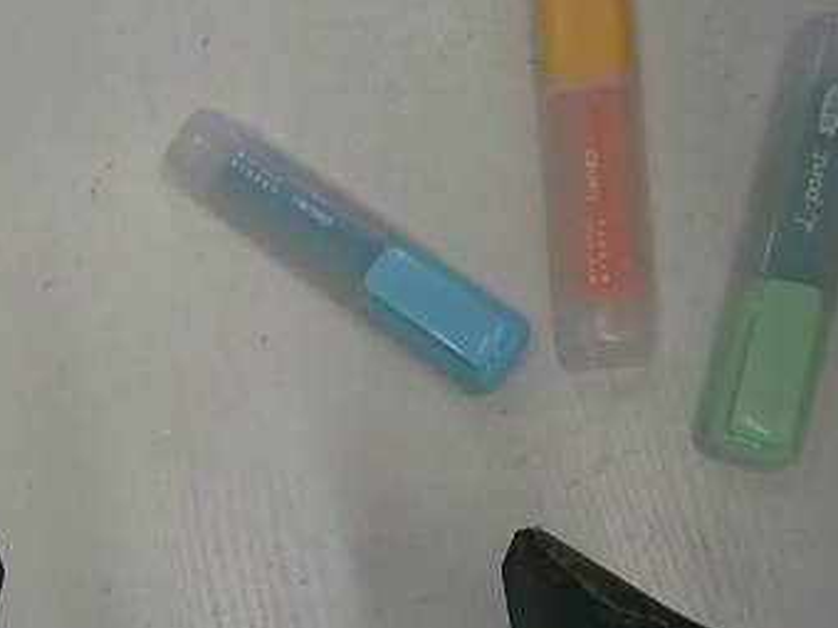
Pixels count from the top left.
Q: After a 0.2 m push forward along its pointing axis, is the end effector still shy of the blue highlighter?
A: No
Q: how much to nudge the hand left or right for the blue highlighter
A: Right by 0.021 m
